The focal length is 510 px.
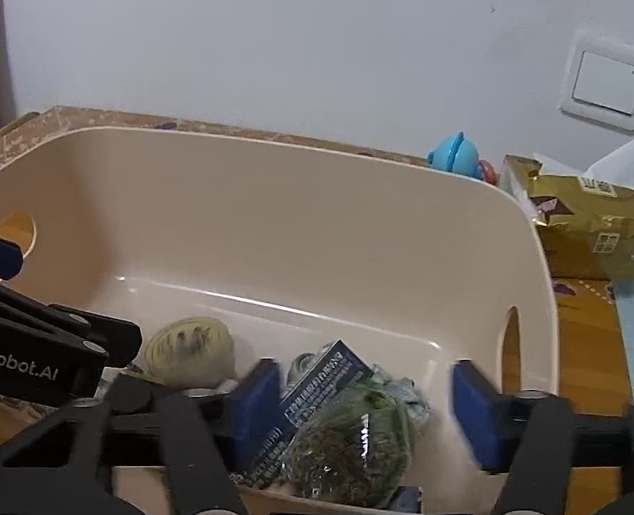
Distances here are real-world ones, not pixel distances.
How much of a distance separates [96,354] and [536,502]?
5.14 inches

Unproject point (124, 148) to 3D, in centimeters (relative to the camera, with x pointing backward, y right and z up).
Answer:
(-31.9, -12.6, 7.0)

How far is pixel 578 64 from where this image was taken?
0.448 metres

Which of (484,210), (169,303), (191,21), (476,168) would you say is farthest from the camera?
(191,21)

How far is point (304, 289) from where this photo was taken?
0.339 metres

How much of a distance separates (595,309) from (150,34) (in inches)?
22.66

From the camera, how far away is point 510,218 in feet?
0.826

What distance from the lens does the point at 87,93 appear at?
0.665m

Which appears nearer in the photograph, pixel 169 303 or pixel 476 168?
pixel 169 303

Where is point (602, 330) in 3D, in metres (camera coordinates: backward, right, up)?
(-0.347, 0.212, -0.055)

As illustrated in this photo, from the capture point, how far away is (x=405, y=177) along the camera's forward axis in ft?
0.922

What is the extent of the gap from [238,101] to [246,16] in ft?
0.345

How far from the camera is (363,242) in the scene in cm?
30.9

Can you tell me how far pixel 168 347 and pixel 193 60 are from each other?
1.373 feet

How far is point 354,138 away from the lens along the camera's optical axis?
22.85 inches

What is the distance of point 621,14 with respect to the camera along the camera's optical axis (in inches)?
16.04

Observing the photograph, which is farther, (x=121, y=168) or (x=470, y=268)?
(x=121, y=168)

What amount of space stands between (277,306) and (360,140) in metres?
0.292

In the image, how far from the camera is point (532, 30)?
1.478ft

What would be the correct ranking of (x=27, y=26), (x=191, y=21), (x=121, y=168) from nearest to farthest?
1. (x=121, y=168)
2. (x=191, y=21)
3. (x=27, y=26)

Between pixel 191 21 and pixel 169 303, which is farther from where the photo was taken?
pixel 191 21

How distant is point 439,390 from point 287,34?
41.6 centimetres

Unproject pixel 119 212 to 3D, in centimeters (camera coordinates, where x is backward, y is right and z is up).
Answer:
(-34.6, -13.8, 3.1)
